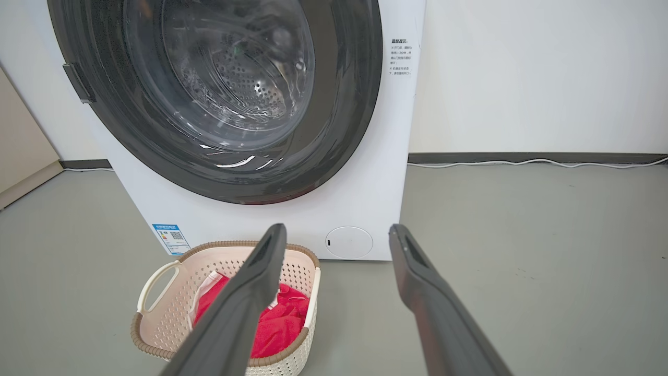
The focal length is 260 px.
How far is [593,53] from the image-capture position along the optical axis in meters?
0.70

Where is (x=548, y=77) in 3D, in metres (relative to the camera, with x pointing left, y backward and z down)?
(-0.642, -0.753, -0.400)

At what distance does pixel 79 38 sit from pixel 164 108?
139 millimetres

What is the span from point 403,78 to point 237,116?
277 mm

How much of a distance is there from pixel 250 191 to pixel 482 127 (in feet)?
2.62

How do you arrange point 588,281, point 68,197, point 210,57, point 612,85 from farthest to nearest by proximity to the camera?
1. point 68,197
2. point 612,85
3. point 588,281
4. point 210,57

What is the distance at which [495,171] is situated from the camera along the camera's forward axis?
92.9 cm

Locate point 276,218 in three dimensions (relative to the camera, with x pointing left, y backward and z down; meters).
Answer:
(0.122, -0.557, 0.017)

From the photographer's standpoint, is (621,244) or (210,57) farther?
(621,244)

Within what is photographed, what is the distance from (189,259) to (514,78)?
1004 millimetres

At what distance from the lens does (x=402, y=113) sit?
0.40 metres

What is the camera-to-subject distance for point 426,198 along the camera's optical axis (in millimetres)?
824

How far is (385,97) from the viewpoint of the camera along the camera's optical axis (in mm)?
390

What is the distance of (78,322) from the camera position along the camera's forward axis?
0.56 meters

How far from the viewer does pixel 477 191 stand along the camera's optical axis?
837 millimetres

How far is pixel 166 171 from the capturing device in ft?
1.57

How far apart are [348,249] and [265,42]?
425 mm

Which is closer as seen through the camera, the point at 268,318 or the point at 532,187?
the point at 268,318

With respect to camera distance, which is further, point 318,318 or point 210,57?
point 318,318

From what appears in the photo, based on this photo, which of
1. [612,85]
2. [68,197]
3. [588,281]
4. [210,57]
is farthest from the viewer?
[68,197]

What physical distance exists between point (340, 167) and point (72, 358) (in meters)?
0.66

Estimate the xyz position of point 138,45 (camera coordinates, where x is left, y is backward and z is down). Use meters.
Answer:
(0.304, -0.390, -0.257)

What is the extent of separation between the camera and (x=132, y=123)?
43.8 cm
